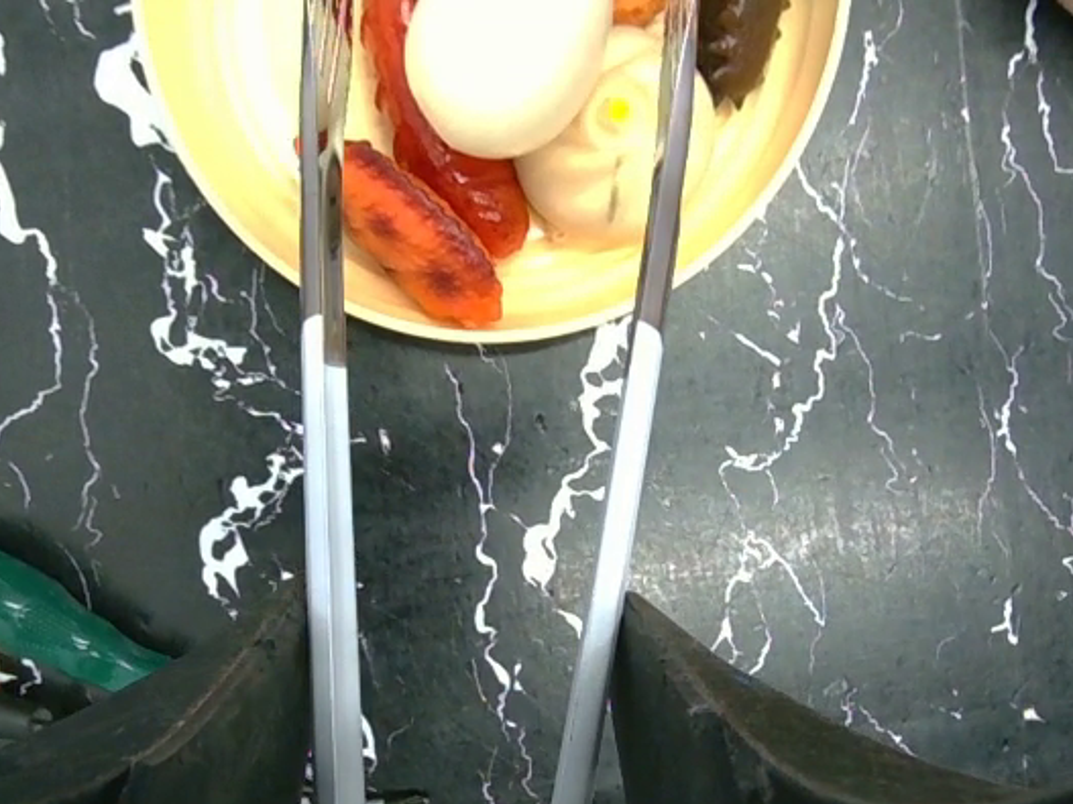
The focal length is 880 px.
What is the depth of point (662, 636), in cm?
11.7
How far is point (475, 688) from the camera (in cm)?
30.2
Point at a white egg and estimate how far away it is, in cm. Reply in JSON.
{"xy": [505, 55], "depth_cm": 20.7}
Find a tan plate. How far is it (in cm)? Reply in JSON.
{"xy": [218, 41], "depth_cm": 25.9}
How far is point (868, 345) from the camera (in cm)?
28.1
